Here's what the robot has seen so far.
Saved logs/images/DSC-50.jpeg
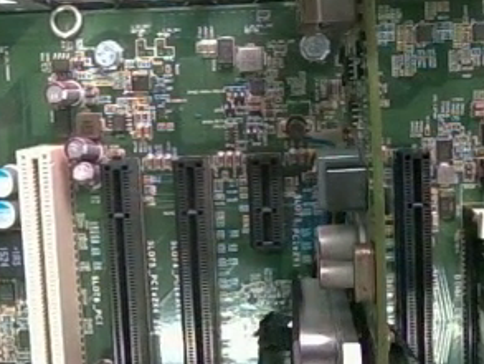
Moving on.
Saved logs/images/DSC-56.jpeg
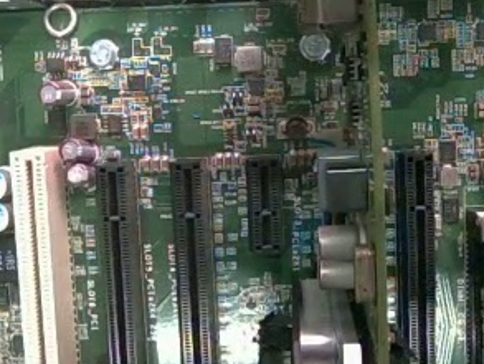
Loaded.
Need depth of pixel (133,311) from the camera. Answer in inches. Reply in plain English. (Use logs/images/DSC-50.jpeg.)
The camera is separated from pixel (133,311) by 7.6 in.
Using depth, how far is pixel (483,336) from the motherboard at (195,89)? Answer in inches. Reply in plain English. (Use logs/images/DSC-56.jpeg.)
A string stretched from pixel (483,336) to the motherboard at (195,89) would measure 4.1 in.
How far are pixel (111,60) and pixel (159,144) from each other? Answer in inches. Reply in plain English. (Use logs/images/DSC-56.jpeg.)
The distance separating pixel (111,60) and pixel (159,144) is roughly 1.1 in.
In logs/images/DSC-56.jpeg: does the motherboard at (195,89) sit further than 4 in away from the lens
Yes.
